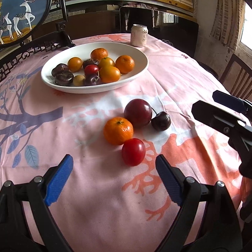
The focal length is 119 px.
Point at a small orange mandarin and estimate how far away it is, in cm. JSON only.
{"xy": [118, 130], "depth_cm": 13.9}
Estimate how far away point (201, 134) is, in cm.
15.8
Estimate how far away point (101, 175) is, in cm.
13.4
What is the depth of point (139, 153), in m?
0.127
